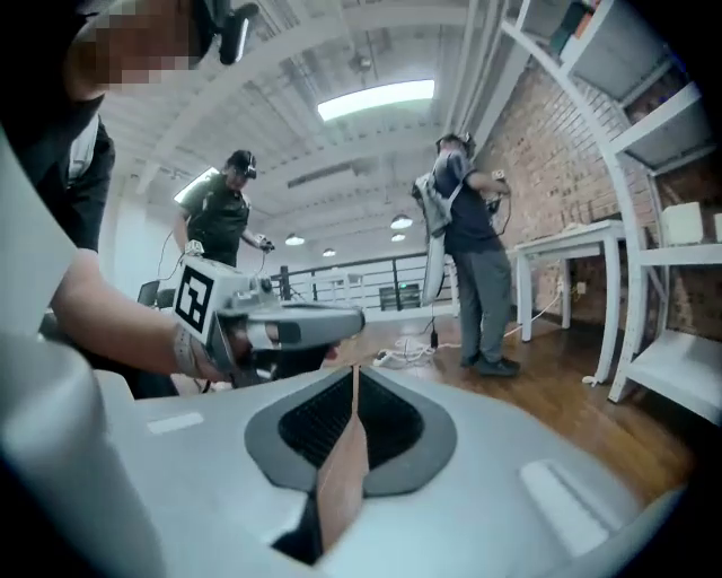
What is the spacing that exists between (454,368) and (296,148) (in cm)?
351.0

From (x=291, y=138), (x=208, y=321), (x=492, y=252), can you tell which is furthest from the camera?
(x=291, y=138)

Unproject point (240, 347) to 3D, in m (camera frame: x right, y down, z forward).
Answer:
(-0.103, 0.053, 0.124)

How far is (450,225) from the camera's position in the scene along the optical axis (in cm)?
91.0

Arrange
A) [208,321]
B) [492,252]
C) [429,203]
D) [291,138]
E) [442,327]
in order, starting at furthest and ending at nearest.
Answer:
1. [291,138]
2. [442,327]
3. [429,203]
4. [492,252]
5. [208,321]

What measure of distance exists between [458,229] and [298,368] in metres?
1.04

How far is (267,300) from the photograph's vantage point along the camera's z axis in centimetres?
16.8

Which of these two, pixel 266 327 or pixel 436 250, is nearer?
pixel 266 327

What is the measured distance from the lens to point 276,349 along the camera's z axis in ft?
0.43

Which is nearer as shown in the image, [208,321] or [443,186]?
[208,321]

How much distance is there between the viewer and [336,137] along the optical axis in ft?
7.15

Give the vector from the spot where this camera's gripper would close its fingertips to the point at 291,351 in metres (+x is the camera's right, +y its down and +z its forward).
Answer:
(-0.053, 0.004, 0.030)

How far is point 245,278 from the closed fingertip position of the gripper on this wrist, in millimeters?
136

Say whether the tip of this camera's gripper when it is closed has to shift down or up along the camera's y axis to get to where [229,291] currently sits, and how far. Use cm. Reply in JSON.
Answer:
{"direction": "up", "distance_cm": 4.8}

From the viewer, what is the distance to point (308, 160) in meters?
2.47

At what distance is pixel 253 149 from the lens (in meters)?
2.03

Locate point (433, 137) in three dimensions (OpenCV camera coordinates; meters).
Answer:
(1.135, -2.320, 2.026)

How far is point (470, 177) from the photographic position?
0.75 meters

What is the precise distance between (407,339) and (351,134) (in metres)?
3.02

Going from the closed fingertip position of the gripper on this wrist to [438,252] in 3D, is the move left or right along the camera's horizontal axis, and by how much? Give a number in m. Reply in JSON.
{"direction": "right", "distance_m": 0.460}

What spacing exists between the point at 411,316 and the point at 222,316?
248.4 centimetres

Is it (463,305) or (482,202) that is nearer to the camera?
(482,202)

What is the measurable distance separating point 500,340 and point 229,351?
1135 millimetres

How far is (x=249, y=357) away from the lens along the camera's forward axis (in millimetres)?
129

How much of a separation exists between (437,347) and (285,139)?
3.35 m

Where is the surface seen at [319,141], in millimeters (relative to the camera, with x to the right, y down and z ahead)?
(-661, -2326, 2218)

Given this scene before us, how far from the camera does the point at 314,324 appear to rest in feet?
0.43
